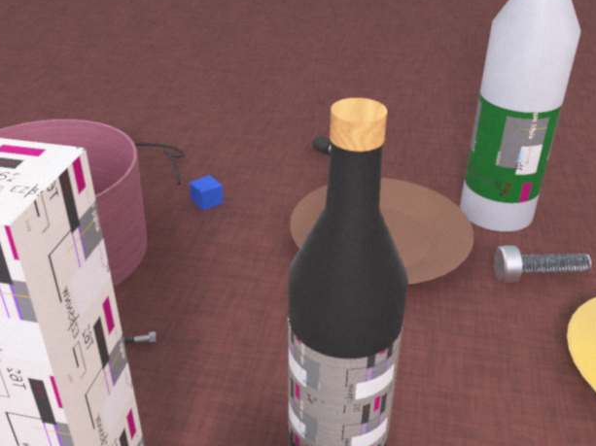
### How far is the bottle located at (345, 316) from me, looking through this camera?
38.2 centimetres

### What's the range from the camera to point (24, 293)?
24.0 centimetres

### what is distance of the bolt located at (518, 263) to the camera
66.8 centimetres

### Need depth of the cube located at (206, 192) from the camera.
78.4 centimetres

